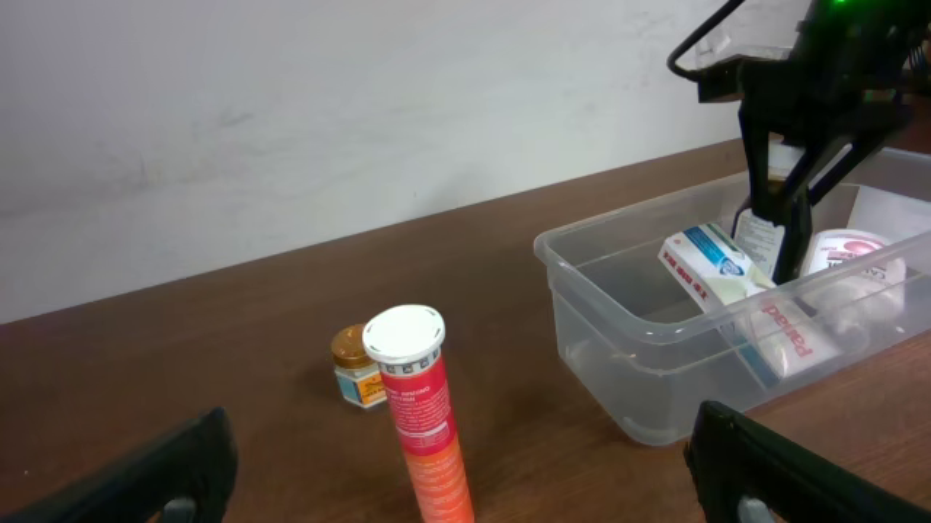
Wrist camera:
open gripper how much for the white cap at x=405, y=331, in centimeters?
3.2
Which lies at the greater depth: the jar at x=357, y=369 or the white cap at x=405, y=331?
jar
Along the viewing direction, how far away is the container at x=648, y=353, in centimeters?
24.5
